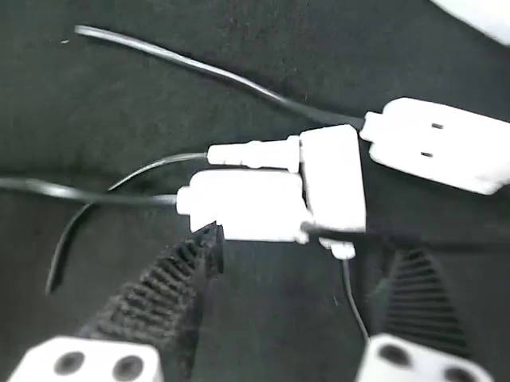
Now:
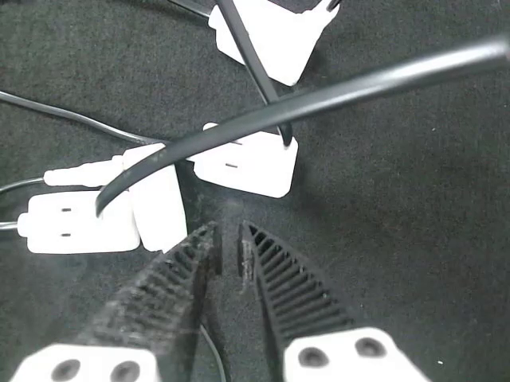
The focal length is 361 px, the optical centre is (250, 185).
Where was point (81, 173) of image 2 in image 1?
[248, 151]
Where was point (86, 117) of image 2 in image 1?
[244, 78]
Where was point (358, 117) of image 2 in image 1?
out of view
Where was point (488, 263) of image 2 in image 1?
out of view
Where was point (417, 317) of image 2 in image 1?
out of view
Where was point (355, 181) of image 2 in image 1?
out of view
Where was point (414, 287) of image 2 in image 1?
out of view
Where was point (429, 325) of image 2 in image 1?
out of view
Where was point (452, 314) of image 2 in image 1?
out of view
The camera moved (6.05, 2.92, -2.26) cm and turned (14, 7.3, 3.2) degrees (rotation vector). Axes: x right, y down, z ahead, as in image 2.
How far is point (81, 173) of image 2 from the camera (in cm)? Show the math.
Match in image 1: (248, 151)
Lens distortion: small
Corrected for the turn = (248, 151) rotated by (-14, -7.3, -3.2) degrees = (202, 241)
Shift in x = 202 − 81 = 121 px
Pixels from centre = 202 − 250 = -48 px
Depth = (focal length × move right − pixels from centre × move ahead) ÷ shift = (361 × 6.05 − (-48) × (-2.26)) ÷ 121 = (2184.05 − 108.48) ÷ 121 = 2075.57 ÷ 121 = 17.2 cm
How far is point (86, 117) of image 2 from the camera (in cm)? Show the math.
Match in image 1: (244, 78)
Lens distortion: small
Corrected for the turn = (244, 78) rotated by (-14, -7.3, -3.2) degrees = (195, 170)
Shift in x = 195 − 86 = 109 px
Pixels from centre = 195 − 250 = -55 px
Depth = (focal length × move right − pixels from centre × move ahead) ÷ shift = (361 × 6.05 − (-55) × (-2.26)) ÷ 109 = (2184.05 − 124.3) ÷ 109 = 2059.75 ÷ 109 = 18.9 cm
